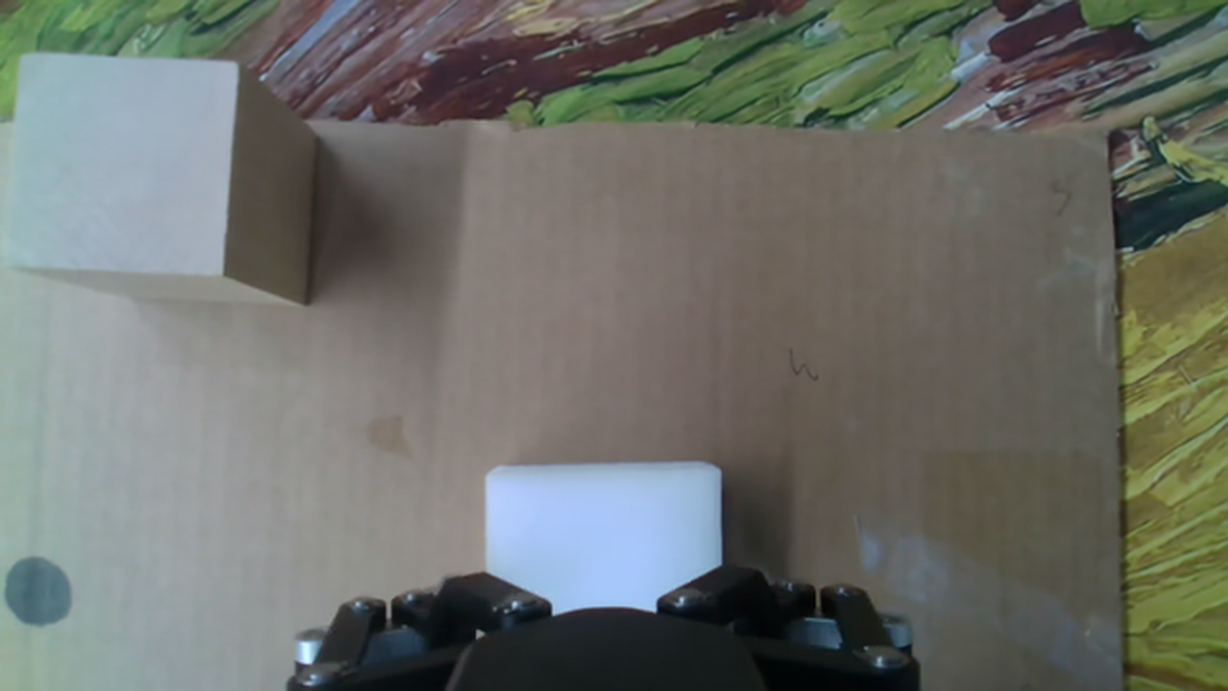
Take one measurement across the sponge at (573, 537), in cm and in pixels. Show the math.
Real size ≈ 6.8 cm
Endpoints: (485, 539), (721, 534)
Apparent size = √((721 − 485)² + (539 − 534)²) = 236 px
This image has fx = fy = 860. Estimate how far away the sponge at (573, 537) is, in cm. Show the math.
Depth = focal length × real size ÷ apparent size = 860 × 6.8 ÷ 236 = 24.8 cm
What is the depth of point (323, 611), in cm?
27.9
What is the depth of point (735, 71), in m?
0.294
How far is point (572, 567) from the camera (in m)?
0.246
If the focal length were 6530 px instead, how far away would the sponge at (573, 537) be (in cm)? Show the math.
Depth = focal length × real size ÷ apparent size = 6530 × 6.8 ÷ 236 = 188.2 cm
